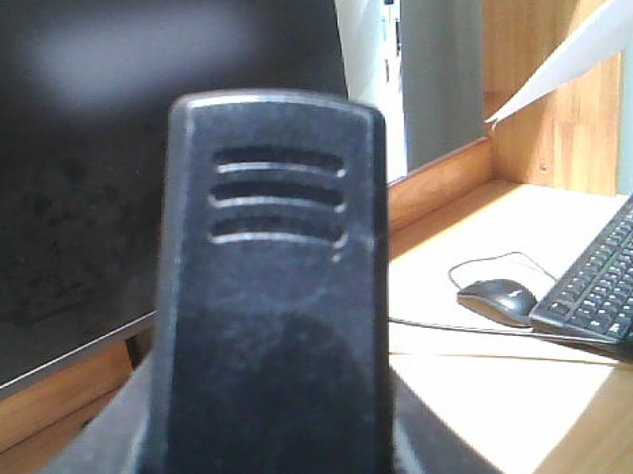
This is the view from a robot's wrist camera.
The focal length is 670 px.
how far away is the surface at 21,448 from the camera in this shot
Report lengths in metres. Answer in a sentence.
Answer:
It's 0.721 m away.
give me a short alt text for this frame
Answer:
Dark slotted object in front of a computer desk
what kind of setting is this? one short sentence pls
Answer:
It looks like a sunlit wooden desk with computer gear on it.
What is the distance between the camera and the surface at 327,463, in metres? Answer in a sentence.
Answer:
I'd estimate 0.080 m.
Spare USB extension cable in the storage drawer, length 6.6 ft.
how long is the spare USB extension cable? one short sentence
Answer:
The spare USB extension cable is 6.6 ft long.
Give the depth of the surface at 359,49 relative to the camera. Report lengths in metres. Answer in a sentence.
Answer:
The camera is 1.341 m from the surface at 359,49.
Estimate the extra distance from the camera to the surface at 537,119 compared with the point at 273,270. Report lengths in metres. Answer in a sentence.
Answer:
The surface at 537,119 is 1.036 m farther back.
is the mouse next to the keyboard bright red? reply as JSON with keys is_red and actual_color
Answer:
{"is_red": false, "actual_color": "black"}
